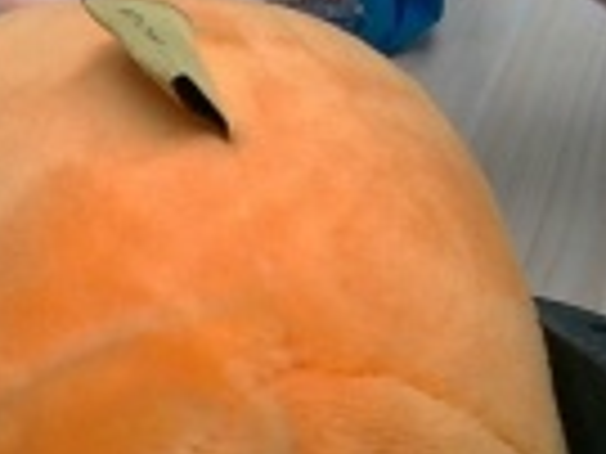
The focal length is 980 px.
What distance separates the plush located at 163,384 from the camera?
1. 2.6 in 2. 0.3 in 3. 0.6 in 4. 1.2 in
1
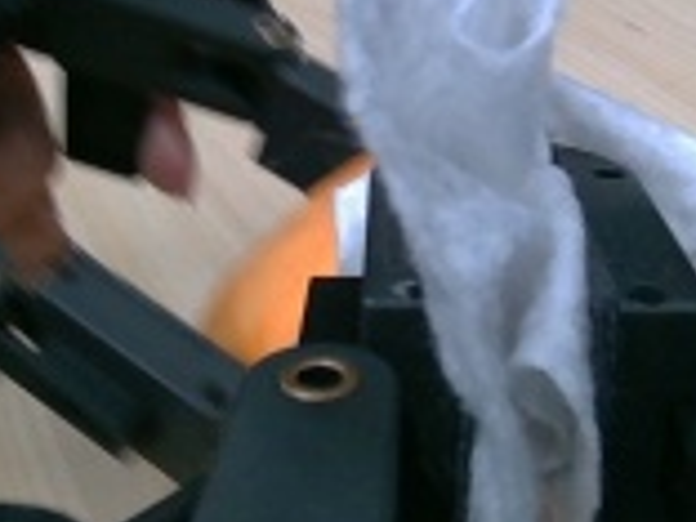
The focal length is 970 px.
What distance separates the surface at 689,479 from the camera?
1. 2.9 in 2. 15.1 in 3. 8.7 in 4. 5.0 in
1
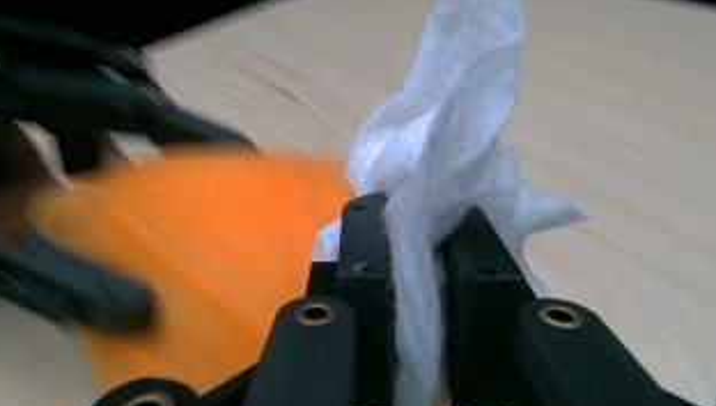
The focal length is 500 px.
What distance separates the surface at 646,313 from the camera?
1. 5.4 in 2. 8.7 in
2
